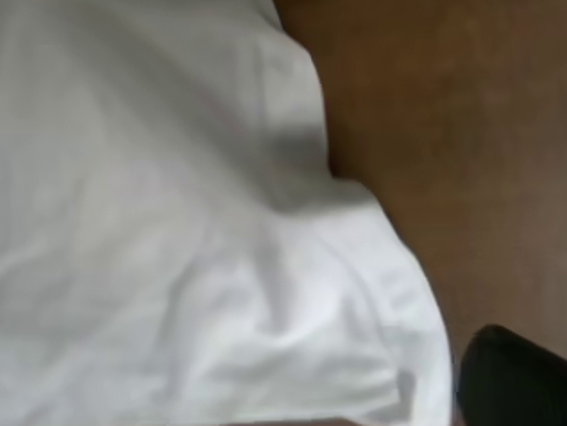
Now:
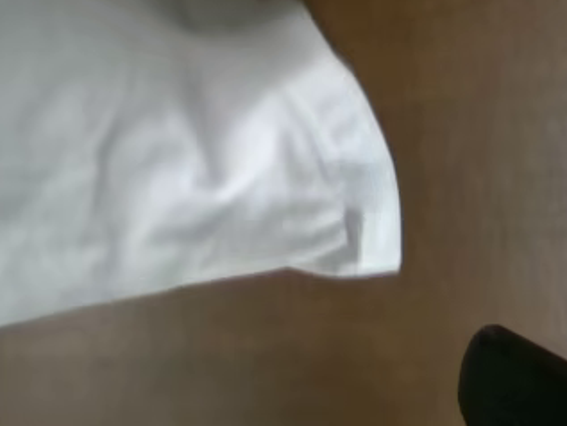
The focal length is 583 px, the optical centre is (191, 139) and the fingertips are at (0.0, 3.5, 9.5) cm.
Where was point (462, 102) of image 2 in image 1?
[513, 285]
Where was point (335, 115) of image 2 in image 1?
[396, 286]
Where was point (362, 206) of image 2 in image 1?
[415, 369]
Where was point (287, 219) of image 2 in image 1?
[342, 371]
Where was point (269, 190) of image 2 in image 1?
[327, 343]
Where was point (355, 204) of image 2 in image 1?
[408, 367]
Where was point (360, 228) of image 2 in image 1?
[413, 389]
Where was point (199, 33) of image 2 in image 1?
[276, 202]
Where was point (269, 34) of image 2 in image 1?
[339, 211]
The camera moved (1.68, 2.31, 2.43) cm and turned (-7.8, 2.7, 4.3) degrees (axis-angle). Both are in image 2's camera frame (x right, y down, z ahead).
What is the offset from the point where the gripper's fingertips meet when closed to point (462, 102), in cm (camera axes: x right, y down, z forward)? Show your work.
Match in image 1: (513, 285)
Lens distortion: small
Corrected for the turn = (513, 285) rotated by (7.8, -2.7, -4.3) degrees = (478, 178)
Disparity in y = 178 - 102 = 76 px
Pixels from centre = 178 - 139 = 39 px
Depth = (focal length * move down - pixels from centre * move ahead) / disparity = (583 * 2.31 - 39 * 2.43) / 76 = (1346.73 - 94.77) / 76 = 1251.96 / 76 = 16.5 cm
Right of the camera = (x - centre x) * depth / focal length = (462 - 191) * 16.5 / 583 = 7.7 cm
Down from the camera = (y - centre y) * depth / focal length = (102 - 139) * 16.5 / 583 = -1.0 cm
Offset = (right, down, depth) - fingertips = (7.7, -1.0, 16.5) - (0.0, 3.5, 9.5) = (7.7, -4.5, 7.0) cm
Between the fingers? no
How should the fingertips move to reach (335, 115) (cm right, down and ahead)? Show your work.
Match in image 1: (396, 286)
Lens distortion: small
Corrected for the turn = (396, 286) rotated by (7.8, -2.7, -4.3) degrees = (368, 188)
Disparity in y = 188 - 115 = 73 px
Pixels from centre = 188 - 139 = 49 px
Depth = (focal length * move down - pixels from centre * move ahead) / disparity = (583 * 2.31 - 49 * 2.43) / 73 = (1346.73 - 119.07) / 73 = 1227.66 / 73 = 16.8 cm
Right of the camera = (x - centre x) * depth / focal length = (335 - 191) * 16.8 / 583 = 4.1 cm
Down from the camera = (y - centre y) * depth / focal length = (115 - 139) * 16.8 / 583 = -0.7 cm
Offset = (right, down, depth) - fingertips = (4.1, -0.7, 16.8) - (0.0, 3.5, 9.5) = (4.1, -4.2, 7.3) cm
Between the fingers? no
